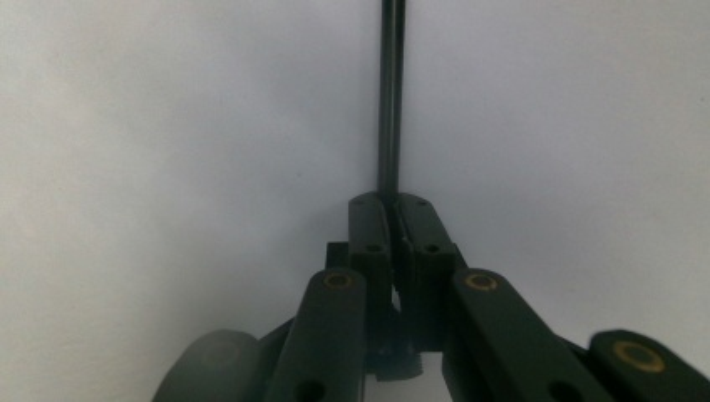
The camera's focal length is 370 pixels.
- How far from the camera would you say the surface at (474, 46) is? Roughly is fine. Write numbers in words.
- nine centimetres
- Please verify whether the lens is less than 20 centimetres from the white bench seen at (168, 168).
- yes
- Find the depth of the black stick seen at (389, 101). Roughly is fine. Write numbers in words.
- ten centimetres
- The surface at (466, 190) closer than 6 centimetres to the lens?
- no
